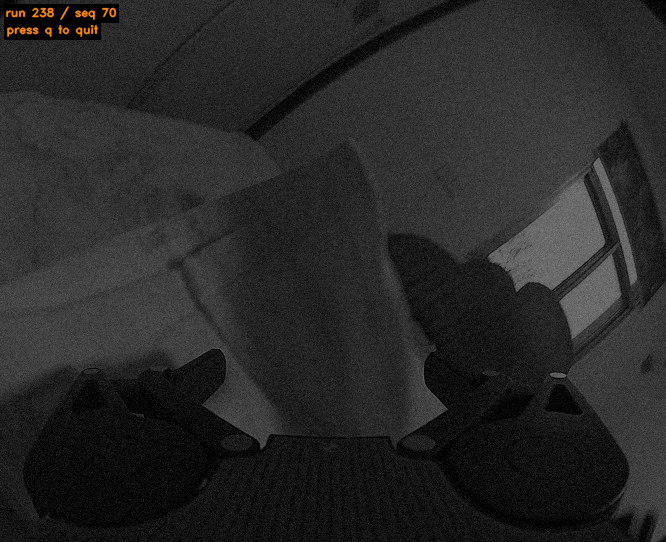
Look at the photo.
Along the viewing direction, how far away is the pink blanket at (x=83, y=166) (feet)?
0.5

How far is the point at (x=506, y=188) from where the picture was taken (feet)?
4.7

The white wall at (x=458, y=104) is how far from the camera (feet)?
4.4

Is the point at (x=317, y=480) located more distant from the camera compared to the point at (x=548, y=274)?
no

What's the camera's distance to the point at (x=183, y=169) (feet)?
1.0

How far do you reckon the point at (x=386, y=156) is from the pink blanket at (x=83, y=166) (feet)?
4.9

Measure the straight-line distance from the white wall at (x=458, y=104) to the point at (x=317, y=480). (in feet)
5.7

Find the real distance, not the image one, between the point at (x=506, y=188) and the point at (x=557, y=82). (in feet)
2.7

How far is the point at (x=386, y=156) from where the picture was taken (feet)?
4.8

